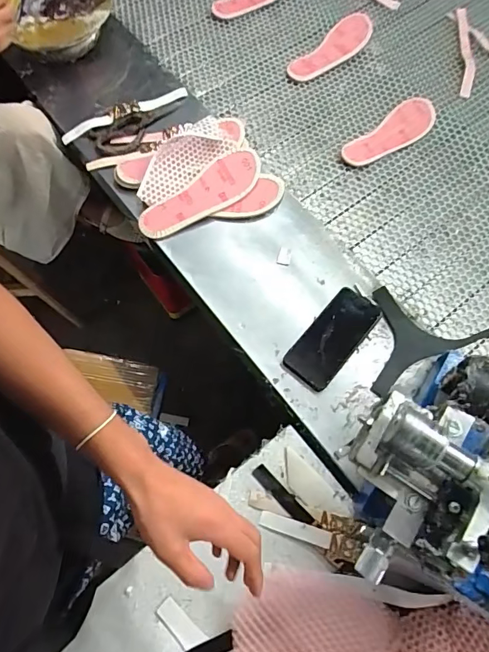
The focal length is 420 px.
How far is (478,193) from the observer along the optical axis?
791mm

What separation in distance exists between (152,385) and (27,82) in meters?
0.66

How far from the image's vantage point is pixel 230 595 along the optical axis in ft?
1.80

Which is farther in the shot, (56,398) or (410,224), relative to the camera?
(410,224)

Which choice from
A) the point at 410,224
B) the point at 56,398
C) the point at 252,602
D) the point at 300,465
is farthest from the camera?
the point at 410,224

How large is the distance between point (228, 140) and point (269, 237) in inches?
7.82

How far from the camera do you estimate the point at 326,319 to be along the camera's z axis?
665 mm

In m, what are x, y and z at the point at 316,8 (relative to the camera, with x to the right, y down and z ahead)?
(0.157, -0.691, 0.921)

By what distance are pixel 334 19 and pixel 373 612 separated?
3.651 feet

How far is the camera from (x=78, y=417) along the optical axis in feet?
1.16

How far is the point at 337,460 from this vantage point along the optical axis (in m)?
0.60

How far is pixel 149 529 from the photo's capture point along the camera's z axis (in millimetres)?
350

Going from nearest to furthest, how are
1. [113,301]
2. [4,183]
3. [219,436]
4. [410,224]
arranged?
1. [410,224]
2. [4,183]
3. [219,436]
4. [113,301]

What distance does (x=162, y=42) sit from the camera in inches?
36.66

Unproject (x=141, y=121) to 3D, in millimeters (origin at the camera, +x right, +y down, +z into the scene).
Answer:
(-194, -385, 799)

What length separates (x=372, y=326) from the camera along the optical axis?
2.177 feet

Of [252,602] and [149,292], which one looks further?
[149,292]

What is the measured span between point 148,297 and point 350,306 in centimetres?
91.5

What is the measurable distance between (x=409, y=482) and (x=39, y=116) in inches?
34.60

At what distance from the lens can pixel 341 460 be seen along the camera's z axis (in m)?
0.60

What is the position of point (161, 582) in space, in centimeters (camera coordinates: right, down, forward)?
(-10.8, 33.5, 55.5)

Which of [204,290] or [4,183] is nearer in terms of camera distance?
[204,290]

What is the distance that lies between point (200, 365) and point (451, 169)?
890 mm
